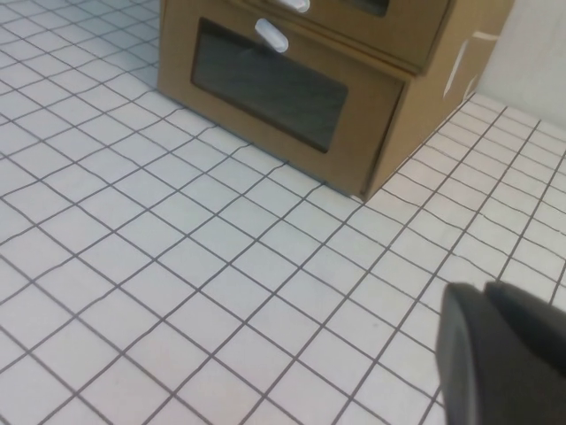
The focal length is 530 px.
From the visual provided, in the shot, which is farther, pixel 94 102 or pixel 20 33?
pixel 20 33

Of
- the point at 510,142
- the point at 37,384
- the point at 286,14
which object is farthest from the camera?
the point at 510,142

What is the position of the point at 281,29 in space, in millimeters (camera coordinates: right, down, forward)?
(6, -181, 515)

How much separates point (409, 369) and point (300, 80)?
29.1 cm

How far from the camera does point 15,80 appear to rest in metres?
0.62

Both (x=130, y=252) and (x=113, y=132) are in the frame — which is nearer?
(x=130, y=252)

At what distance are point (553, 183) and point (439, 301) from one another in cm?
28.1

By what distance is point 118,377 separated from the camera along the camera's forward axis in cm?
36.8

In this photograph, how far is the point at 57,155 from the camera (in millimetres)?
532

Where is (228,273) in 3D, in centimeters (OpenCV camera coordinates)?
(-4.0, 4.7, 45.4)

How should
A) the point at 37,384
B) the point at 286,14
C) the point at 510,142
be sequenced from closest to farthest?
the point at 37,384 → the point at 286,14 → the point at 510,142

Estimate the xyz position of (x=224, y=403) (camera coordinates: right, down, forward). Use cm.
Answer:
(-3.5, 12.6, 36.7)

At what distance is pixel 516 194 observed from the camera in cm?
61.5

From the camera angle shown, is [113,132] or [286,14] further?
[113,132]

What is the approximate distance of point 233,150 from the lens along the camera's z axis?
1.926 ft

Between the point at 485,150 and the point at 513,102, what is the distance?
161mm

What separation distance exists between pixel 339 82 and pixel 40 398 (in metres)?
0.36

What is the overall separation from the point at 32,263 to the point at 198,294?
13.3cm

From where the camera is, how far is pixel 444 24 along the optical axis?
0.43 m

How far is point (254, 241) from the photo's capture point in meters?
0.49

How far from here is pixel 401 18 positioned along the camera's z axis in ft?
1.46

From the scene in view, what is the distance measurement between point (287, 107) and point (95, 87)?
24.4 centimetres

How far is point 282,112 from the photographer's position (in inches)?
22.01
